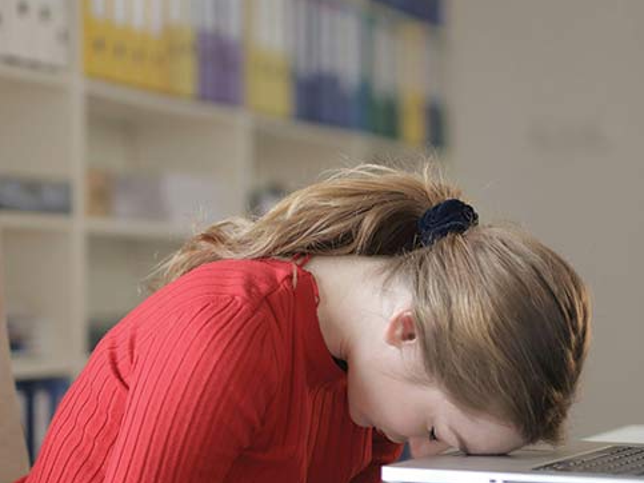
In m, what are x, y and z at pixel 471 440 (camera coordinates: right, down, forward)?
(0.14, 0.18, 1.30)

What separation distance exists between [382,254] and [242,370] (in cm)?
31

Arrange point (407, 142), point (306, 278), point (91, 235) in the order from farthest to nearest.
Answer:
point (407, 142), point (91, 235), point (306, 278)

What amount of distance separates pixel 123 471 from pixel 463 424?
0.34m

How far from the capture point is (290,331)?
4.18 ft

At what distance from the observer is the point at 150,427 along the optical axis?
1102mm

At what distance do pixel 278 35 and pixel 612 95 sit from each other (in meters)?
1.45

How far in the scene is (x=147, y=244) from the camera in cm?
371

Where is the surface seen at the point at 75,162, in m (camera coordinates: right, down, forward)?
(-0.52, -0.17, 3.04)

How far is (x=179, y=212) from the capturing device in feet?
11.5

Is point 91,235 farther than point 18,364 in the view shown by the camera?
Yes

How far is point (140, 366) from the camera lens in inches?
46.2

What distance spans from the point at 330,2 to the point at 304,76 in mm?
260

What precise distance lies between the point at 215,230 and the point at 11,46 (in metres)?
1.45

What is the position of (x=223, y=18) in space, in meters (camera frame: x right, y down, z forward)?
(-0.24, -0.55, 3.55)

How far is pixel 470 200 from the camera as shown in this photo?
1509 mm

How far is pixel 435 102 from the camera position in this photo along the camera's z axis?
483 centimetres

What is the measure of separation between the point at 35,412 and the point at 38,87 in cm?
68

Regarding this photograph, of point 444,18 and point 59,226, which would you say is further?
point 444,18

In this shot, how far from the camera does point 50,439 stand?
53.3 inches

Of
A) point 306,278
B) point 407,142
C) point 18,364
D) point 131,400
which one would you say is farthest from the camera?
point 407,142

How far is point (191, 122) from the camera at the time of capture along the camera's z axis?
12.0ft
